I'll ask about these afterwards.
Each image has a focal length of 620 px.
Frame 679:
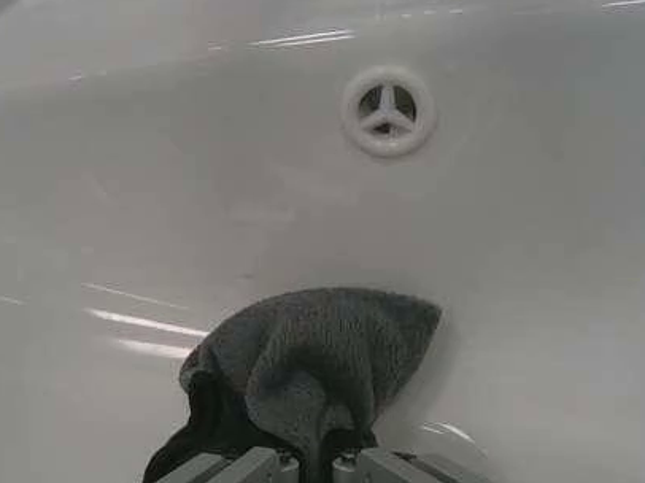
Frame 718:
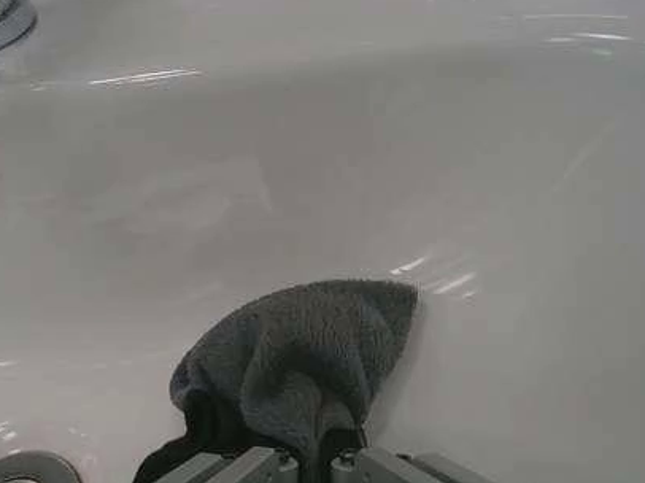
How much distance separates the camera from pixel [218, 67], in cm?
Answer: Approximately 21.8 cm.
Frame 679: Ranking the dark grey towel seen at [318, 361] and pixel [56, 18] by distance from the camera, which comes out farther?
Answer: My answer is pixel [56, 18].
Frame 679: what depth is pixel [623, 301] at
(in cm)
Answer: 19.9 cm.
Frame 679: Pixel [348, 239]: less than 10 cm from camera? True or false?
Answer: False.
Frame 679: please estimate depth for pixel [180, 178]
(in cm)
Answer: Maybe 21.6 cm.
